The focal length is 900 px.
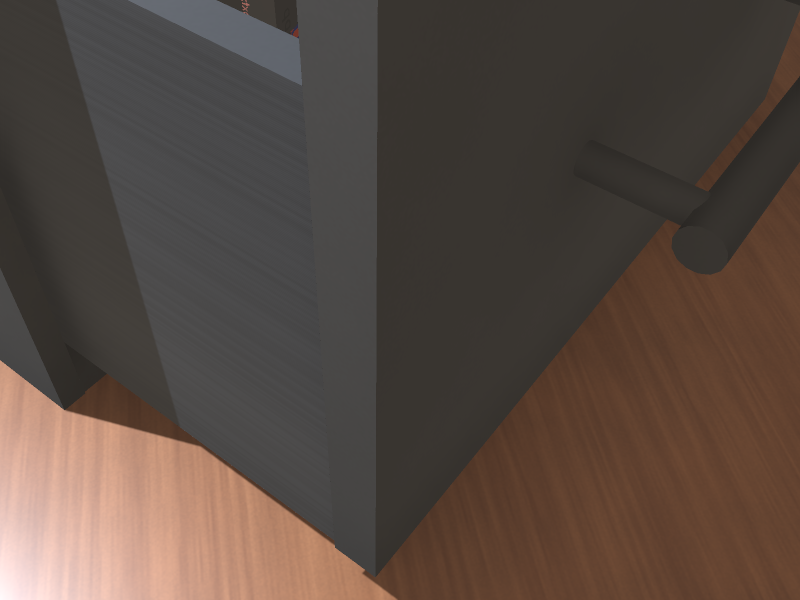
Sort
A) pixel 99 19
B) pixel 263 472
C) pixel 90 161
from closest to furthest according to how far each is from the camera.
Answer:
pixel 99 19
pixel 90 161
pixel 263 472

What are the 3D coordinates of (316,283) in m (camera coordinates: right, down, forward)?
(-0.013, -0.003, 0.141)

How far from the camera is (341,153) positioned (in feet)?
0.38

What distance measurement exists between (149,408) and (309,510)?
2.41 inches

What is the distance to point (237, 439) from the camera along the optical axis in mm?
212

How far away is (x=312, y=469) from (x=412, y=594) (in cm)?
4.3

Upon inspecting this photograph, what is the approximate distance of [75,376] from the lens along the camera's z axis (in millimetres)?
241

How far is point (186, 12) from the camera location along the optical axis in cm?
12.8

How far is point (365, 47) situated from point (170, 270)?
89mm

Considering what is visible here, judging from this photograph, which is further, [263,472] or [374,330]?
[263,472]

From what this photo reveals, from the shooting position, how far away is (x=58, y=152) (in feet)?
0.58

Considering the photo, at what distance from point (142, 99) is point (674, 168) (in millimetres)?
167

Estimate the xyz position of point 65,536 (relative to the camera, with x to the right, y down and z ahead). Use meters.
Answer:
(-0.082, 0.058, 0.220)

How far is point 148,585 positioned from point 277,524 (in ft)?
0.11

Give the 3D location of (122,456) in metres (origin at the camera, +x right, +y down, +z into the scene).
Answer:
(-0.072, 0.041, 0.235)

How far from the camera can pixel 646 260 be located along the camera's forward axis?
287 millimetres

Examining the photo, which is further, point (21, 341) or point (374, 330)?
point (21, 341)

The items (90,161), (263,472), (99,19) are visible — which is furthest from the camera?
(263,472)

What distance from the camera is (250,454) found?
21.3cm

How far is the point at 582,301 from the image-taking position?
9.61 inches

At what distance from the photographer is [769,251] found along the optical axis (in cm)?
29.1

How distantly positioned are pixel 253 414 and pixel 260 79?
0.307 feet
